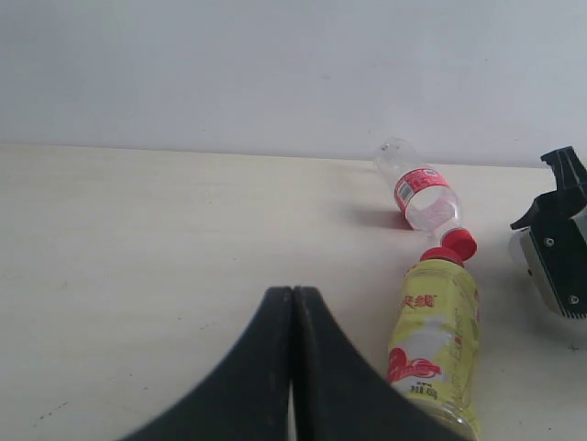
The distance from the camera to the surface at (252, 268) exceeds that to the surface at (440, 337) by fourteen centimetres.
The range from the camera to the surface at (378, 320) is forty-one centimetres.
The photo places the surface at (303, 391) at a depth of nine centimetres.
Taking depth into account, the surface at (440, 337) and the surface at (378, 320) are ten centimetres apart.
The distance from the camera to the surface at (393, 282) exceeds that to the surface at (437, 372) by seventeen centimetres.
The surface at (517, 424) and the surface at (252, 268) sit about twenty-five centimetres from each other.
